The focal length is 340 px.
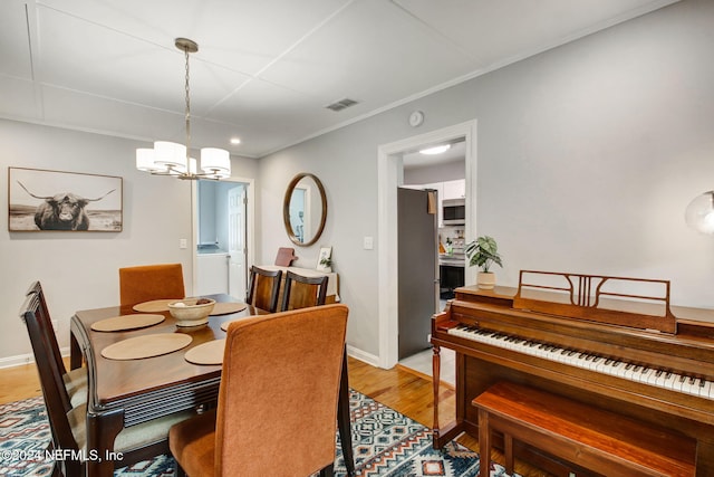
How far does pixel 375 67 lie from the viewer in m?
2.34

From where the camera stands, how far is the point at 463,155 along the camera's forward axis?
5328 mm

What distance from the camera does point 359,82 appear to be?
2568mm

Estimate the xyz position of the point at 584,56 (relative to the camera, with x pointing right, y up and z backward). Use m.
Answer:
(1.31, 1.05, -1.94)

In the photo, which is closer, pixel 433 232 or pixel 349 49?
pixel 349 49

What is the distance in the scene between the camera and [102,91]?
2.68 metres

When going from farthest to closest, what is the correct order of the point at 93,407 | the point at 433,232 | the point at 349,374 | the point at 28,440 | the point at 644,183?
1. the point at 433,232
2. the point at 349,374
3. the point at 28,440
4. the point at 644,183
5. the point at 93,407

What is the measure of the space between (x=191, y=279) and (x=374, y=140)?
299cm

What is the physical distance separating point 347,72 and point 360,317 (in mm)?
2242

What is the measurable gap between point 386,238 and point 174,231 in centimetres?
281

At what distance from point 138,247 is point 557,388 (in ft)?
14.2

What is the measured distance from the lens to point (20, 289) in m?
3.35

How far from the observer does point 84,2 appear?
1.65 meters

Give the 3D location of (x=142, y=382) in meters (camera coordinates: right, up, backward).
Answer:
(-0.79, -0.53, -1.24)

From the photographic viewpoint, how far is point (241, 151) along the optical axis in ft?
15.4

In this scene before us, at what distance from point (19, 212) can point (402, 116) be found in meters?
3.85

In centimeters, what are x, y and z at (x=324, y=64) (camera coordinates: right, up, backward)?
(-22, 118, -229)

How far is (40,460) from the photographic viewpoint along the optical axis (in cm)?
190

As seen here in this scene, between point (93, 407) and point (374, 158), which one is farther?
point (374, 158)

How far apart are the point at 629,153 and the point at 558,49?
30.1 inches

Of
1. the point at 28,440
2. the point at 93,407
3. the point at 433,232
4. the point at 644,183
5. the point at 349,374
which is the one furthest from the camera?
the point at 433,232

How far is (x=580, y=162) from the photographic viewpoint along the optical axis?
1.95 meters

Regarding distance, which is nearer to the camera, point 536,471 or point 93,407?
point 93,407
